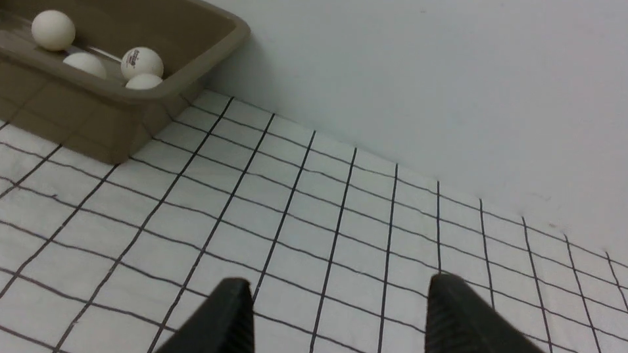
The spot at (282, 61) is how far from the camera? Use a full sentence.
Seen from the camera, the spot at (282, 61) lies at a depth of 623 mm.
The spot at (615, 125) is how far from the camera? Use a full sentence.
Seen from the camera, the spot at (615, 125) lies at a depth of 573 mm.
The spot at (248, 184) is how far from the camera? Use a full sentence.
Seen from the camera, the spot at (248, 184) lies at a depth of 532 mm.
